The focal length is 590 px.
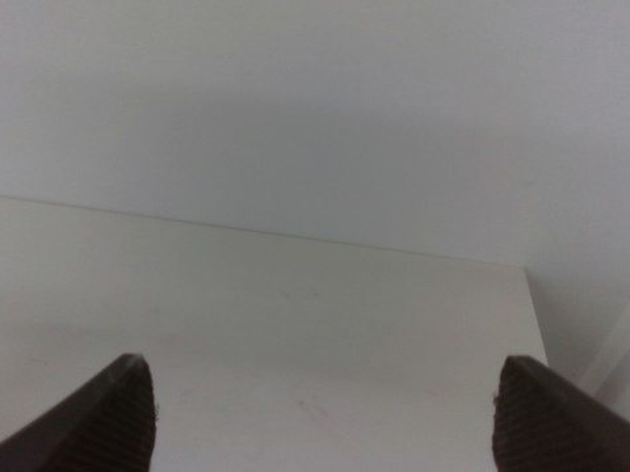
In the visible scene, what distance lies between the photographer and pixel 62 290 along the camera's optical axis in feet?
1.837

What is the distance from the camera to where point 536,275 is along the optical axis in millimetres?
700

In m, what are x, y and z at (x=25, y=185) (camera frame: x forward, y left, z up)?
(0.678, 0.334, 0.058)

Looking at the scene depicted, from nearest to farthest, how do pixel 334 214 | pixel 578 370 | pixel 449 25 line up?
pixel 449 25 → pixel 334 214 → pixel 578 370

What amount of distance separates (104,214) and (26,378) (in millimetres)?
217

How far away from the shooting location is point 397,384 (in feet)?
1.763

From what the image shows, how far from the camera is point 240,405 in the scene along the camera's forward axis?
498 millimetres

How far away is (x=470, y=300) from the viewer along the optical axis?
2.080ft

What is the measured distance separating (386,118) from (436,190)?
101 millimetres

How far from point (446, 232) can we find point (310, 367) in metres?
0.236

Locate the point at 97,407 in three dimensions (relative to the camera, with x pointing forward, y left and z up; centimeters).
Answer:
(9.0, 3.3, -2.6)

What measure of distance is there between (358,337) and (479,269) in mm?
184

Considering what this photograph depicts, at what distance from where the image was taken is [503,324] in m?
0.617

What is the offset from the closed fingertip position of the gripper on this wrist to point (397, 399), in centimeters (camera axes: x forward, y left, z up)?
(40.7, -6.9, -11.2)

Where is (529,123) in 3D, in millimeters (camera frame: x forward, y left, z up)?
(581, -206, 108)

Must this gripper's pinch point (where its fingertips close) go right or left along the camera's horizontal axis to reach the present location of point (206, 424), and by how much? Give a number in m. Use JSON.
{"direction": "left", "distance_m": 0.091}

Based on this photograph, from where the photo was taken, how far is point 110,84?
1.946 feet

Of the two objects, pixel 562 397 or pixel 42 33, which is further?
pixel 42 33

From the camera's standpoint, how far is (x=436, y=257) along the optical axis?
680 mm

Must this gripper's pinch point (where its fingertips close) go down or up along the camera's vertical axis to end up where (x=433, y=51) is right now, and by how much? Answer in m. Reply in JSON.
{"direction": "up", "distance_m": 0.199}

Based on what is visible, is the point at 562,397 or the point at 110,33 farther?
the point at 110,33

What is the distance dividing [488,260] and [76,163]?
479 millimetres

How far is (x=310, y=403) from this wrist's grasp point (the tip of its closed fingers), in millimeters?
407

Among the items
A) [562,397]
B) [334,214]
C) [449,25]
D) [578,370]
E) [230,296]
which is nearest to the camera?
[562,397]

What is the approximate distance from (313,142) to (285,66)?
3.35 inches

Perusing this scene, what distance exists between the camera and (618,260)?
674 millimetres

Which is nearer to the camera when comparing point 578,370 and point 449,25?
point 449,25
